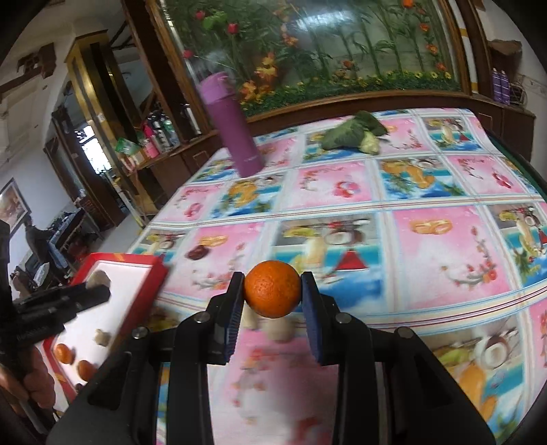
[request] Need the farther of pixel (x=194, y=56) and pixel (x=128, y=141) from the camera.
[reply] Pixel (x=128, y=141), by depth.
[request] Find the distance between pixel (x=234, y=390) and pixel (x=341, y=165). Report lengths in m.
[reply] About 0.359 m.
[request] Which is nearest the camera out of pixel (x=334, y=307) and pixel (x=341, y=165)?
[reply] Pixel (x=334, y=307).
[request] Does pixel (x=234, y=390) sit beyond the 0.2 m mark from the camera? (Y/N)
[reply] N
